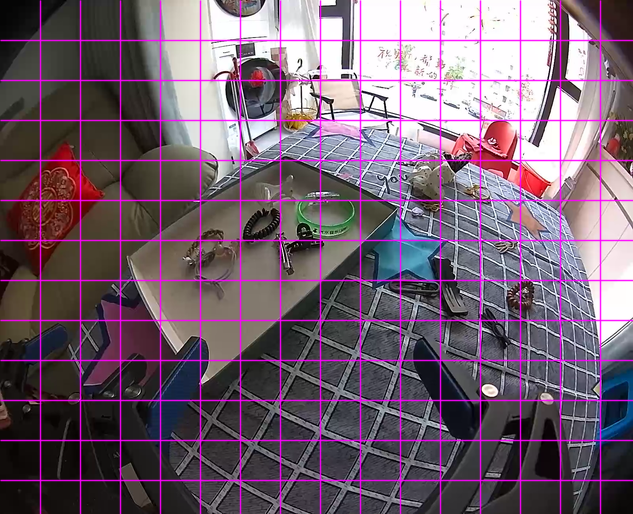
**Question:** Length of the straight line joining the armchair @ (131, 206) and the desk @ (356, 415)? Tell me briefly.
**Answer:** About 0.68 metres.

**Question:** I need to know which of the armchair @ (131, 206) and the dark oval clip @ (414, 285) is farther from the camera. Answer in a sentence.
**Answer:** The armchair is deeper.

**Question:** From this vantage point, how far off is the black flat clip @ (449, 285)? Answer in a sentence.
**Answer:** It's 0.25 metres away.

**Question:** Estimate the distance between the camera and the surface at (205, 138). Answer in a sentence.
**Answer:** It's about 1.01 metres away.

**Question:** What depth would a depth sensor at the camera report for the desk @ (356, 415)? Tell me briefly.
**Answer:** About 0.18 metres from the camera.

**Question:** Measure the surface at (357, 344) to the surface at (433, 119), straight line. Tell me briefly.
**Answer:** 2.28 metres or so.

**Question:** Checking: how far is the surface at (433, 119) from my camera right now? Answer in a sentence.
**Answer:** Its depth is about 1.66 metres.

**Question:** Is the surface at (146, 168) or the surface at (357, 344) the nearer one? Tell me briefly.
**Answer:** The surface at (357, 344), it seems.

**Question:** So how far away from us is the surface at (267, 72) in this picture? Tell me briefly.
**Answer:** Estimated at 1.32 metres.

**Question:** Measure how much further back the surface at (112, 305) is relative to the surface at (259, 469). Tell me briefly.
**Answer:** Estimated 0.10 metres.

